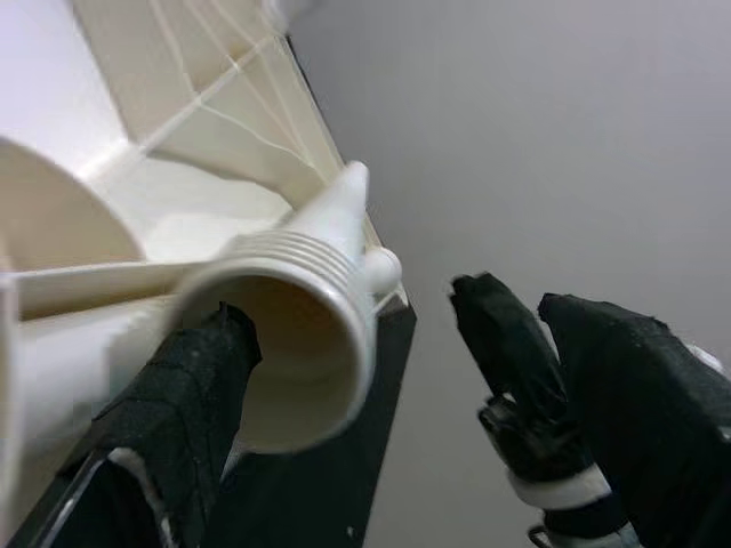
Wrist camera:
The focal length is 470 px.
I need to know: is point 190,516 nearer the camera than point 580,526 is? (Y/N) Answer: Y
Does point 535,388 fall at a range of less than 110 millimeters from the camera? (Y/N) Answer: N
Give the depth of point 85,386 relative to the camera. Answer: 88 millimeters
